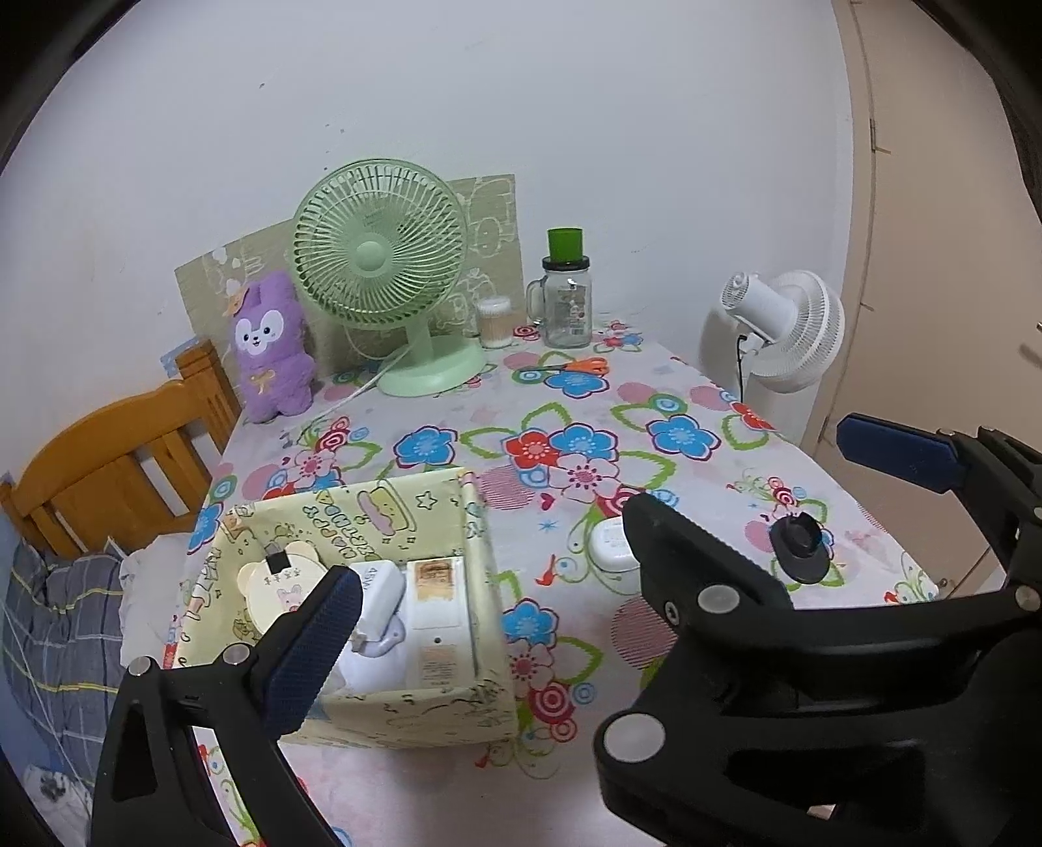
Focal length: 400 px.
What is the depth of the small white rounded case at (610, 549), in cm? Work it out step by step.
Real size ≈ 4.3 cm
Endpoints: (600, 522), (619, 573)
Size in pixels = √((619 - 600)² + (573 - 522)²) = 54 px
Distance from the camera = focal length · real size / size in pixels = 400 · 4.3 / 54 = 31.9 cm
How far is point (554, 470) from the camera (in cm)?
39.6
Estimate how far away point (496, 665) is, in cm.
15.8
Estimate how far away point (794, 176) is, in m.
0.660
